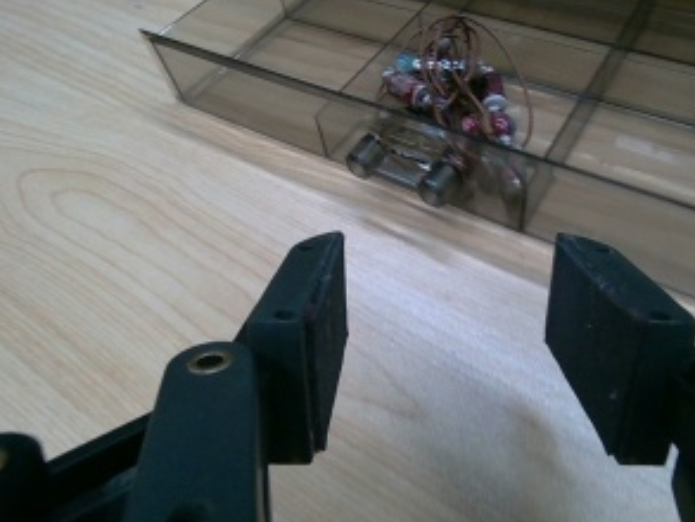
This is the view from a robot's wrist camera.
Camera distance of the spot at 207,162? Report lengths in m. The spot at 207,162 sits about 0.189 metres away.
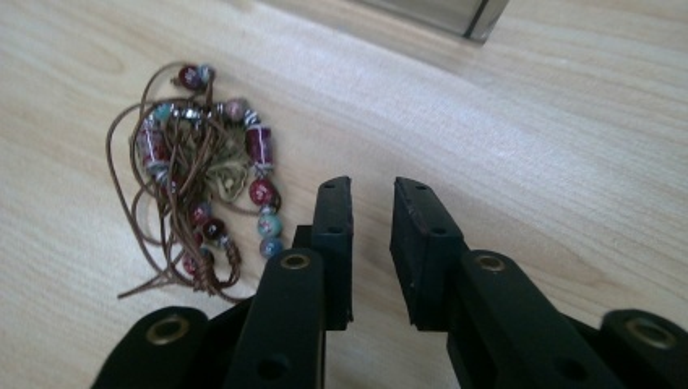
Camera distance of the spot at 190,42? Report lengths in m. The spot at 190,42 sits about 0.137 metres away.
